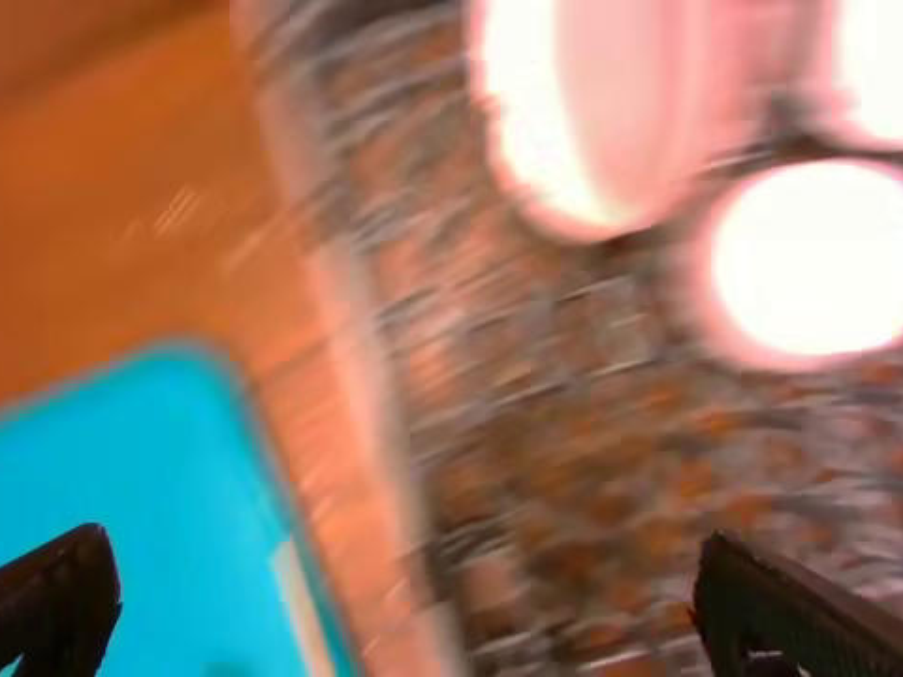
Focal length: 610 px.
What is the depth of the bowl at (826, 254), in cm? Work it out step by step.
Real span ≈ 10.2 cm
Edges: (792, 165), (841, 362)
Span in pixels = sqrt((841 - 792)^2 + (362 - 165)^2) = 203 px
Depth = focal length * real span / span in pixels = 610 * 10.2 / 203 = 30.7 cm
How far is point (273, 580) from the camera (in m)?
0.40
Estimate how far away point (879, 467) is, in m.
0.37
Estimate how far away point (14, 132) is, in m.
0.43
